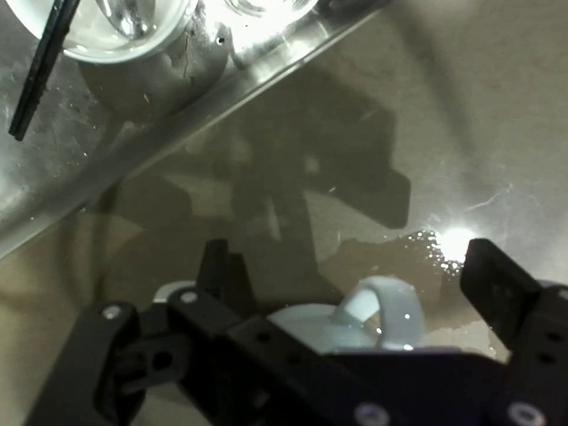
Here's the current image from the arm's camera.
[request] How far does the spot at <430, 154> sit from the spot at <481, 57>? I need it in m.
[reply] The 3D distance between the spot at <481, 57> and the spot at <430, 154> comes to 0.040 metres.
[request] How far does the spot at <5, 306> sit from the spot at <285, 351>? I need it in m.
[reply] The 3D distance between the spot at <285, 351> and the spot at <5, 306> comes to 0.149 metres.
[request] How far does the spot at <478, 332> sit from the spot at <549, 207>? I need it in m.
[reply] The 3D distance between the spot at <549, 207> and the spot at <478, 332> comes to 0.065 metres.
